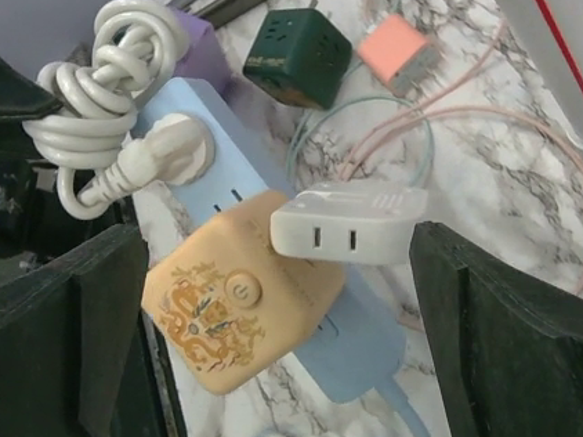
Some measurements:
If you set aside whichever of the light blue power strip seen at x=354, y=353 and the green socket block seen at x=299, y=58 is farther from the camera, is the light blue power strip what remains? -> yes
Which one, the beige cube adapter seen at x=234, y=304 or the light blue power strip, is not the leftmost of the two? -> the light blue power strip
If some code reports x(the beige cube adapter seen at x=234, y=304) < x(the light blue power strip) for this photo, which way across the image, right or left, does its x-axis run? -> right
If the white adapter seen at x=362, y=220 were perfectly sharp in this shot, would any blur on the green socket block seen at x=299, y=58 come from it being in front of the focus or behind the focus? -> behind the focus
